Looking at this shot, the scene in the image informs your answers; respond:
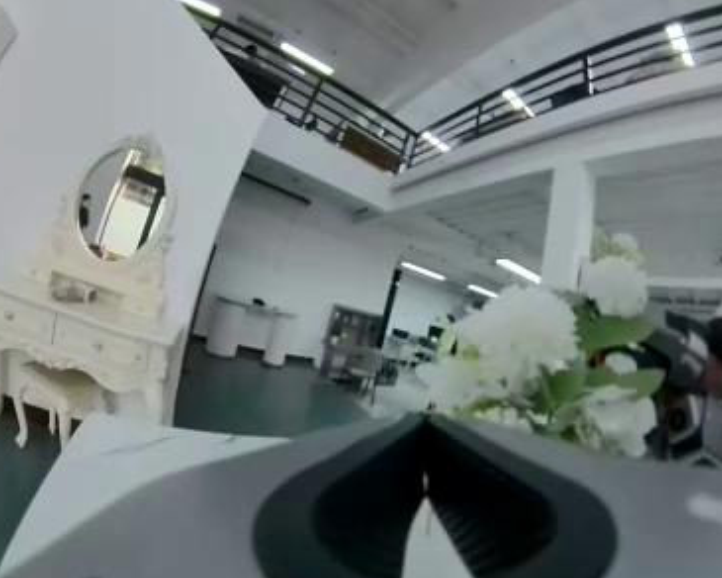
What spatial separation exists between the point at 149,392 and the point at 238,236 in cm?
317.4

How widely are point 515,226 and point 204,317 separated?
14.444 ft

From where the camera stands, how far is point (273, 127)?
122.93 inches

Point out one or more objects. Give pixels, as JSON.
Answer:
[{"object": "flowers", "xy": [544, 359]}]

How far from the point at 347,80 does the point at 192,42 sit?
5.730 m

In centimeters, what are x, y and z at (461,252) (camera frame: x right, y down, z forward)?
(173.8, -63.7, 493.7)

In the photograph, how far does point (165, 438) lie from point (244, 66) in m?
3.925

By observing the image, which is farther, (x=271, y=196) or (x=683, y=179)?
(x=271, y=196)

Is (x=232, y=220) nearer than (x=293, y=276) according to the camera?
Yes

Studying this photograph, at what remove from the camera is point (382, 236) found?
5023mm

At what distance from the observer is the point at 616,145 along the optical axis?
1391 mm

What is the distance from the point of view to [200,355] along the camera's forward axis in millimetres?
3552

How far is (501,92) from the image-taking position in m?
2.798

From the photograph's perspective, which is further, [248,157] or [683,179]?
[248,157]

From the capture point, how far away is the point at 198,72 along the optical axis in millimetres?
1404

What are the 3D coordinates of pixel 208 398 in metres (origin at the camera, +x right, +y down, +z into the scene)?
(-1.353, 0.957, 2.503)

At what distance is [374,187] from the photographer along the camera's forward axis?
3.749 m

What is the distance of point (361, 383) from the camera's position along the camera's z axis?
4.543m
